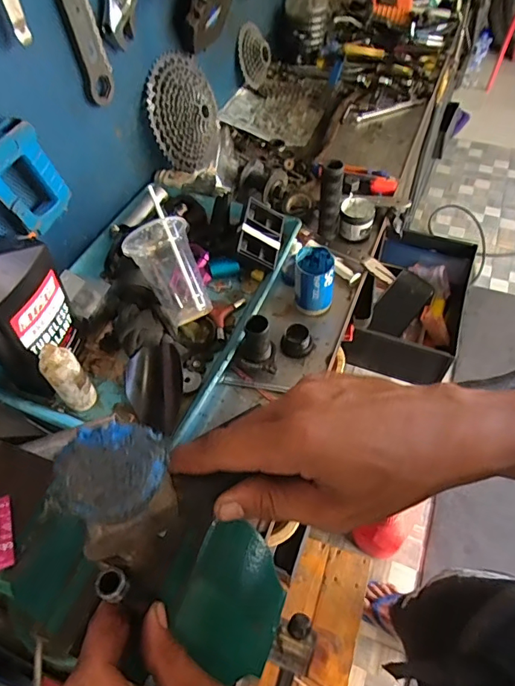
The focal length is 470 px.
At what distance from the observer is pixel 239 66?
3.371ft

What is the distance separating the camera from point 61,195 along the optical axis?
0.620m

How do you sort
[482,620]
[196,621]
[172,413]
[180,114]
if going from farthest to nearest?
[180,114] > [172,413] > [482,620] > [196,621]

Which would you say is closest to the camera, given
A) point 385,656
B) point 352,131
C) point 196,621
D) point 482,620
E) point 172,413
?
point 196,621

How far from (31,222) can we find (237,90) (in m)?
0.656

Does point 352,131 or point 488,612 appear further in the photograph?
point 352,131

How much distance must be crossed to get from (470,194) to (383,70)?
123.7 cm

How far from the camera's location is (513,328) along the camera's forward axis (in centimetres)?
164.6

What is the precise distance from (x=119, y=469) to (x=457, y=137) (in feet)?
8.749

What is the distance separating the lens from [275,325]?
2.197 ft

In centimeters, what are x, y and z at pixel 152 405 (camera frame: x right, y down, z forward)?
(-13.2, 7.9, 59.4)

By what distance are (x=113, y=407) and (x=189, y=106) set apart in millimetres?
531

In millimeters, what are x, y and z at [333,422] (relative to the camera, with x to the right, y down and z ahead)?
(37, 39, 231)

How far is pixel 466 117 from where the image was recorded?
231.8 cm

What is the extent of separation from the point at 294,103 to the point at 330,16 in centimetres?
38.4

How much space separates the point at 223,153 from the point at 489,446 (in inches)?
27.57

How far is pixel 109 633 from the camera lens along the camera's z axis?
0.832ft

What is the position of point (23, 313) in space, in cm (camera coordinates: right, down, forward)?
(-25.4, -3.3, 51.4)

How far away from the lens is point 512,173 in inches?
88.01

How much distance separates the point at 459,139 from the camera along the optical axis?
2.373 metres

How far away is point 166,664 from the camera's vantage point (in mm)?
262

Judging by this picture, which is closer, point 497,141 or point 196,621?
point 196,621
